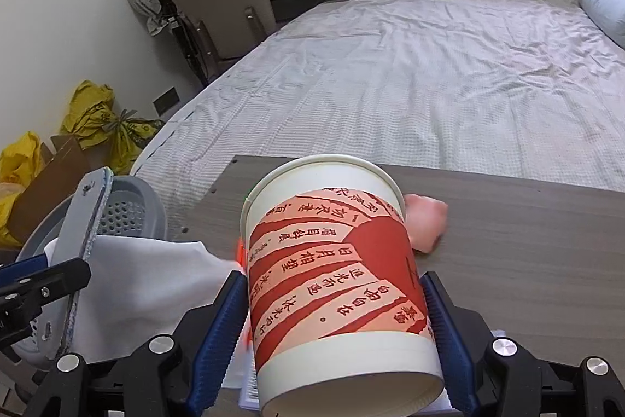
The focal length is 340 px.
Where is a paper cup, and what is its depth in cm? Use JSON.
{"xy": [337, 300], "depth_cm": 8.4}
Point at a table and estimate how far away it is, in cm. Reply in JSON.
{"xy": [577, 267], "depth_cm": 20.3}
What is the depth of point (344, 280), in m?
0.089
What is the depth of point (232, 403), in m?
0.190
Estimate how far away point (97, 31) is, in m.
1.087
